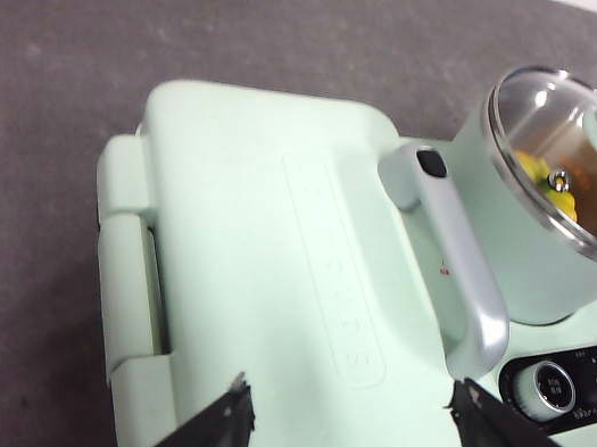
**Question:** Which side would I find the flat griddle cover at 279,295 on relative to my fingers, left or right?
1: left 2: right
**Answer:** 1

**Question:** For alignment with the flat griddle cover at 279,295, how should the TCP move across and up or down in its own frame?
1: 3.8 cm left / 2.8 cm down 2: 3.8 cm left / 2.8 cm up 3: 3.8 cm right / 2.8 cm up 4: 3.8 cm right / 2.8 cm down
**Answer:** 1

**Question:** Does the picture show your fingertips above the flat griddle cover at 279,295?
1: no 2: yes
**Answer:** 1

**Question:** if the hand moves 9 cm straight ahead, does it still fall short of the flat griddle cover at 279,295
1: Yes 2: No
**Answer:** 1

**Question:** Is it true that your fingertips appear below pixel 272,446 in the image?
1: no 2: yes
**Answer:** 1

